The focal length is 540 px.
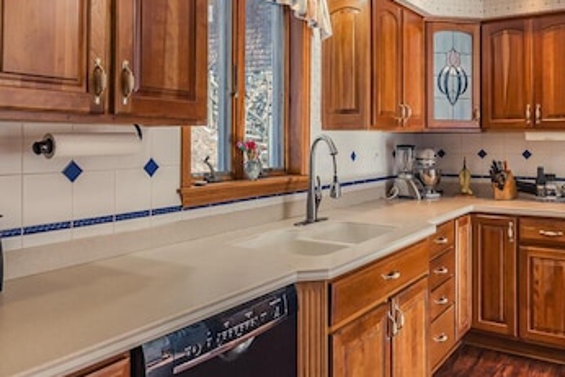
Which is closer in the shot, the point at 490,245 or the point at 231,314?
the point at 231,314

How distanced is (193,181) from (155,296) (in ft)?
2.97

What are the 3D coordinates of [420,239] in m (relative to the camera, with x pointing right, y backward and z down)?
(0.62, -2.39, 0.22)

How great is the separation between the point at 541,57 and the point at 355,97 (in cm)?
134

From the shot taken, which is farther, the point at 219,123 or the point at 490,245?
the point at 490,245

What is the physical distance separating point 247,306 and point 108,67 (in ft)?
2.47

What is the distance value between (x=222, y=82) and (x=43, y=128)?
0.97m

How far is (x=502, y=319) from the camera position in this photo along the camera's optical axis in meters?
3.18

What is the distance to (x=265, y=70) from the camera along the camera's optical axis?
9.17 ft

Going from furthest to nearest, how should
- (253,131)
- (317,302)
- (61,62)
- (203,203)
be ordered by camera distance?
(253,131), (203,203), (317,302), (61,62)

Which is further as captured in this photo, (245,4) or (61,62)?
(245,4)

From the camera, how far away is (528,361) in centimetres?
316

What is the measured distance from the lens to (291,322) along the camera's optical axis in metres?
1.71

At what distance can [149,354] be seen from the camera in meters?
1.26

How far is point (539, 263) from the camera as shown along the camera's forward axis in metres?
3.02

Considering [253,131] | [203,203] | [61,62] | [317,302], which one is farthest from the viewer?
[253,131]

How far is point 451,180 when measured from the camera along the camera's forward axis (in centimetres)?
388

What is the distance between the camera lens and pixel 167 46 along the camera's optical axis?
1.62 metres

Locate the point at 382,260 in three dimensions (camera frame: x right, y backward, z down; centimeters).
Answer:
(39, -209, 27)

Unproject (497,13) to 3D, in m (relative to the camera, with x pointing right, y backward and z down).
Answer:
(1.43, -3.37, -1.16)

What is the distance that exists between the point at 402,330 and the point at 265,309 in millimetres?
885

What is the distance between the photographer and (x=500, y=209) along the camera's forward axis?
3111 millimetres

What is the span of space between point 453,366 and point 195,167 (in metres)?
1.90
